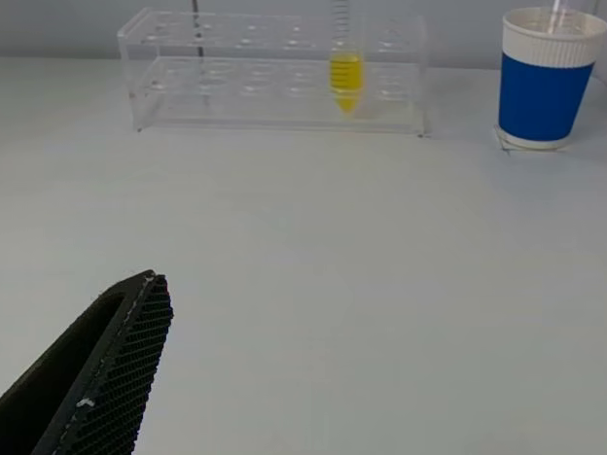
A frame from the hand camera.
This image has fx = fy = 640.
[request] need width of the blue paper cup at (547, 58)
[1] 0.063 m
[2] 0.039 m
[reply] 1
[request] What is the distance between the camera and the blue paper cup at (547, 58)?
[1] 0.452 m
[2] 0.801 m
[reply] 1
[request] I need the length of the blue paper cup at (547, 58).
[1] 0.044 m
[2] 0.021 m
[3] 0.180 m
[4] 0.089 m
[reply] 4
